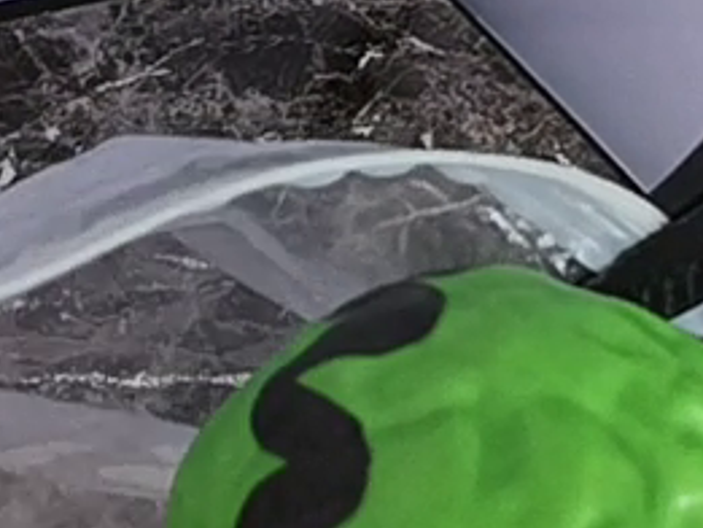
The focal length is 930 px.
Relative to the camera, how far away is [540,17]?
2.297 ft

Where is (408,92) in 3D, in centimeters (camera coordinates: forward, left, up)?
(56.7, -3.5, 10.6)

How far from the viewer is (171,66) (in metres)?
0.500

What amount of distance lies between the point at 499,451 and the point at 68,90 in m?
0.430

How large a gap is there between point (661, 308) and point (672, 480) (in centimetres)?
6.1

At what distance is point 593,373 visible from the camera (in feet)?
0.269

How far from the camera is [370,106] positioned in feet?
1.788

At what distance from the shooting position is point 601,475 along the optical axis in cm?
7.5

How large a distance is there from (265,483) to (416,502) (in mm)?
15

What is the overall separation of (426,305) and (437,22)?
0.564 meters

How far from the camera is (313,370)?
89 millimetres

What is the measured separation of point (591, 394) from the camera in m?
0.080

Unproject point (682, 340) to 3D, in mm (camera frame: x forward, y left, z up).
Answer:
(89, -33, -8)

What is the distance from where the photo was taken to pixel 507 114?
594 mm

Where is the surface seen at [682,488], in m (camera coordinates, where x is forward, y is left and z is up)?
(0.076, -0.029, -0.020)

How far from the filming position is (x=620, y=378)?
8.2 cm

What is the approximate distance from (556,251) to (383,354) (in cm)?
6.6

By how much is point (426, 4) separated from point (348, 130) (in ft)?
0.547
